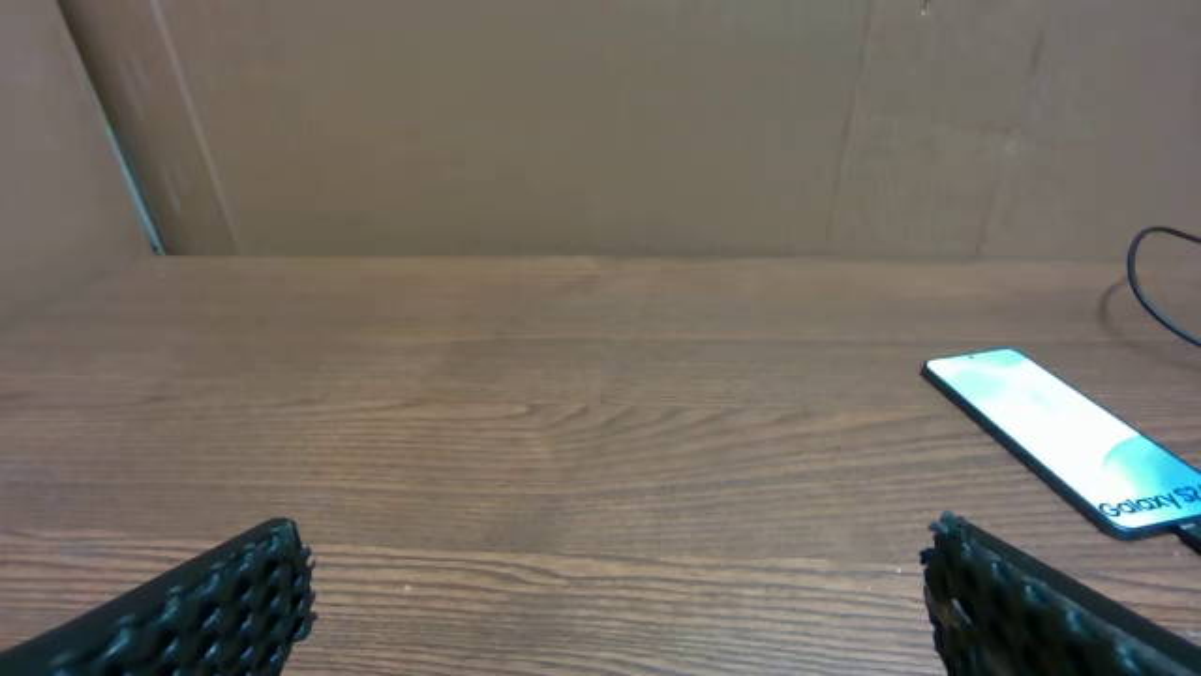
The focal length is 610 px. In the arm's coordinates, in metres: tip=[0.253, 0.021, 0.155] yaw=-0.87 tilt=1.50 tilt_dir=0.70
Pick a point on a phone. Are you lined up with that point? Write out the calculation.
Phone: at (1132, 487)
Spot straight below the gripper: below the picture
Gap right in the picture ≈ 0.278 m
Gap up in the picture ≈ 0.171 m
Picture right, in the arm's axes = (cos(yaw), sin(yaw)) = (cos(-0.87), sin(-0.87)) = (0.645, -0.764)
Picture up, in the arm's axes = (-sin(yaw), cos(yaw)) = (0.764, 0.645)
Move = gap right × picture right + gap up × picture up = 0.278 × (0.645, -0.764) + 0.171 × (0.764, 0.645) = (0.310, -0.102) m
New position = tip + move = (0.253, 0.021) + (0.310, -0.102) = (0.563, -0.081) m
Length of the move = √(0.310² + (-0.102)²) = 0.326 m
Lined up (within 0.02 m)? 0.326 ≥ 0.02, so no
